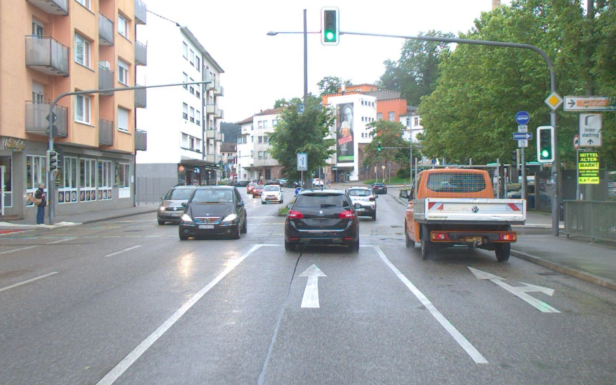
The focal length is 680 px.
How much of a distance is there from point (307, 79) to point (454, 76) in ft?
50.0

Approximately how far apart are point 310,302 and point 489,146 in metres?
39.7

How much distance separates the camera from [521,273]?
12.2m

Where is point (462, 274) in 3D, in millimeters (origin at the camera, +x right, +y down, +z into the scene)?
(2713, 1377, 11859)

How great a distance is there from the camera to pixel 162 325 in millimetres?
7469

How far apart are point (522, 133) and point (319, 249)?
17.0 m

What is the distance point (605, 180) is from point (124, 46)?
103ft

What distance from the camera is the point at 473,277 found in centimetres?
1131

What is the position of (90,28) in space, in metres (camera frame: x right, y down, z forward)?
(-11.81, -8.52, 37.52)

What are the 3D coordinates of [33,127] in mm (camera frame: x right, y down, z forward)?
(-12537, -2824, 31728)

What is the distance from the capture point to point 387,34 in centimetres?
2007

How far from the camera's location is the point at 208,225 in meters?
21.0

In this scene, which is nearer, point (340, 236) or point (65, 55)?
point (340, 236)

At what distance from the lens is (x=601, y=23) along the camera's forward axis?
1781 cm

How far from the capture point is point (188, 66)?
70654 mm

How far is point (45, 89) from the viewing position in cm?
3440

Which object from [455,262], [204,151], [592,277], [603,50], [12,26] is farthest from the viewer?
[204,151]

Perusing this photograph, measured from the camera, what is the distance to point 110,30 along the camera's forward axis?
41.3 m

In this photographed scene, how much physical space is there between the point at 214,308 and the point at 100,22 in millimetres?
34092

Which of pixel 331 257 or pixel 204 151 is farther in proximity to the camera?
pixel 204 151

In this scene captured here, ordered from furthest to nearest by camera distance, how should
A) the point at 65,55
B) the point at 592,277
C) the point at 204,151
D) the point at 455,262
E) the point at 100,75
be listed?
the point at 204,151
the point at 100,75
the point at 65,55
the point at 455,262
the point at 592,277

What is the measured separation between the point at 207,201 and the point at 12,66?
13830 millimetres

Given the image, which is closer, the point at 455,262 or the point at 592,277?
the point at 592,277
